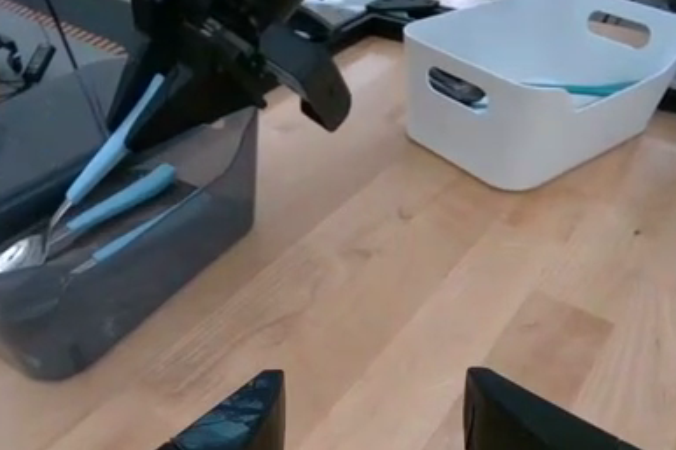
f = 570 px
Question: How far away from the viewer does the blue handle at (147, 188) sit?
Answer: ~15.4 in

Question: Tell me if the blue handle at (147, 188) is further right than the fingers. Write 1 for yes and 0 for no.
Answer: 0

